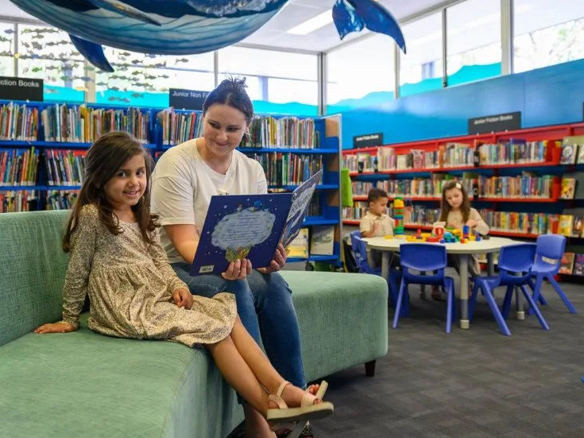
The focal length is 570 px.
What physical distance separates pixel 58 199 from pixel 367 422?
137 inches

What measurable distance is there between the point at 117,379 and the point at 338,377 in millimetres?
1734

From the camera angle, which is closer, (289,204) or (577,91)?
(289,204)

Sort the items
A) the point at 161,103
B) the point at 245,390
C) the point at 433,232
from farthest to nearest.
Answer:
the point at 161,103 → the point at 433,232 → the point at 245,390

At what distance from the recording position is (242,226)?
5.49 feet

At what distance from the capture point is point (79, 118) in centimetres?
469

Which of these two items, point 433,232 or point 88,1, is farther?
point 433,232

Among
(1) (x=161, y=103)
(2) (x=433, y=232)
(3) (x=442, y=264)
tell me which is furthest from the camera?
(1) (x=161, y=103)

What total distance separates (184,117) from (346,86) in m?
5.82

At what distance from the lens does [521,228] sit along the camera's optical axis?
22.1 feet

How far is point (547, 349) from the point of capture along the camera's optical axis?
3.42 m

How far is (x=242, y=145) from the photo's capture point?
5485mm

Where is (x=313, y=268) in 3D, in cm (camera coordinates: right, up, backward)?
(22, -52, -605)

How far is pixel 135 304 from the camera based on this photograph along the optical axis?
5.46 feet

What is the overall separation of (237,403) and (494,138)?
6019 millimetres

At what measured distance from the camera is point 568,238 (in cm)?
633

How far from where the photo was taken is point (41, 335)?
1.62m

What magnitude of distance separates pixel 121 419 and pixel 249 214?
750mm

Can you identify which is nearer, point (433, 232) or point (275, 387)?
point (275, 387)

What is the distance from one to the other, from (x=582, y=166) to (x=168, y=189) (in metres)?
5.65

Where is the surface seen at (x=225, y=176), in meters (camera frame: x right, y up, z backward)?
(-0.25, 0.16, -2.11)

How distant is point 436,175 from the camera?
25.6 ft

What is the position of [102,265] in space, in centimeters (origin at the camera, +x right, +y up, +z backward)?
(-59, -14, -173)
